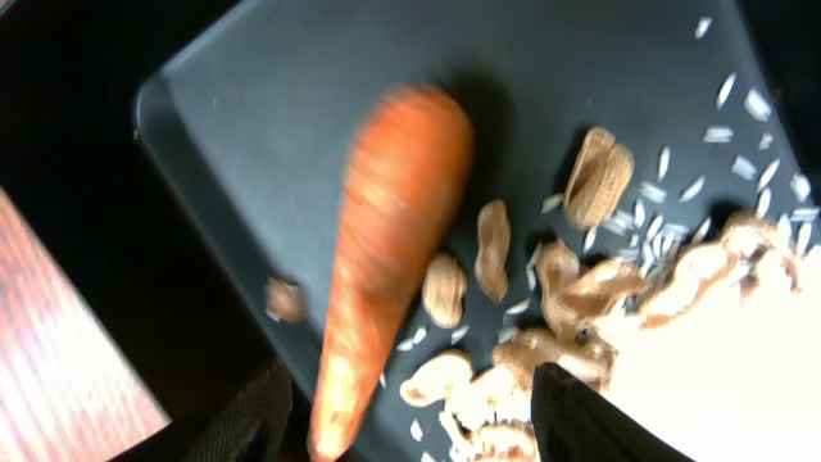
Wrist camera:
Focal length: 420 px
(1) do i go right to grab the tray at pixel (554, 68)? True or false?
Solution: true
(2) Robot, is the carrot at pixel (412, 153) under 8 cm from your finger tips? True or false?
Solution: true
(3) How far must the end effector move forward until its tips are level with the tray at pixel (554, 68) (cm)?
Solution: About 4.6 cm along the axis.
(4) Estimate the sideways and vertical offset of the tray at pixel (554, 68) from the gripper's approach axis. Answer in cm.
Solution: The alignment correction needed for the tray at pixel (554, 68) in the tool frame is 3.8 cm to the right and 6.3 cm up.
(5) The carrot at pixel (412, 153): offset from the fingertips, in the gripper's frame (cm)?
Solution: You'd move 0.1 cm to the right, 4.4 cm up and 3.4 cm forward.
